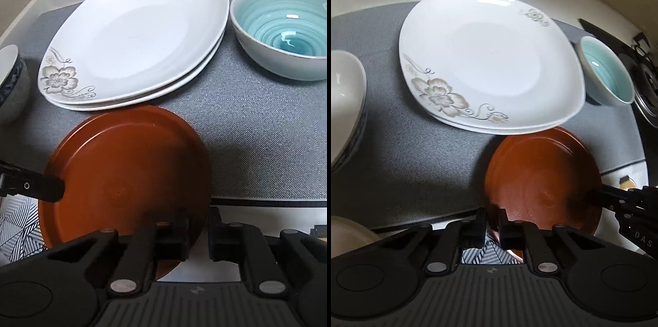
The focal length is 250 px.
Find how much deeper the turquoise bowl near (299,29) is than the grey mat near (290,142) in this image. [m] 0.031
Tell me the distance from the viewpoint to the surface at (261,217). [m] 0.158
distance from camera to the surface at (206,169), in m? 0.158
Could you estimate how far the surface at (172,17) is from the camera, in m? 0.265
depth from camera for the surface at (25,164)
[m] 0.247
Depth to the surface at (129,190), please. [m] 0.180
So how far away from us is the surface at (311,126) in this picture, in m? 0.169
